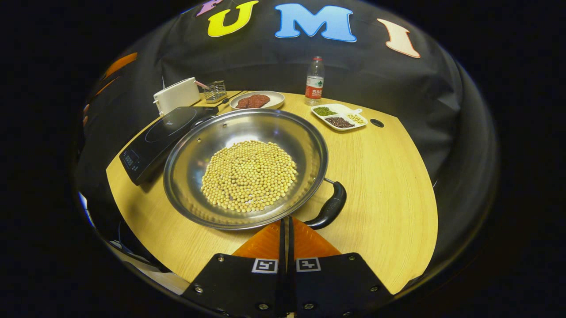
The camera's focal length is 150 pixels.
[request] So how far is the point at (x=252, y=232) from the pot near (x=246, y=167)? Report lengths in inches. Round it. Spell it out.
[reply] Five inches
[request] which is deeper the pot near (x=246, y=167) or the point at (x=302, y=181)
[reply] The pot near (x=246, y=167)
[request] Estimate the camera's range to the wooden table near (x=388, y=185). Report lengths in inches. Round it. Spell it out.
[reply] Nine inches
[request] Tell me the distance from the viewpoint to the point at (x=285, y=154). Report lengths in inches. Round it. Spell it out.
[reply] Eleven inches
[request] The point at (x=349, y=229) nearer to the lens than the point at (x=239, y=147)?
[reply] Yes
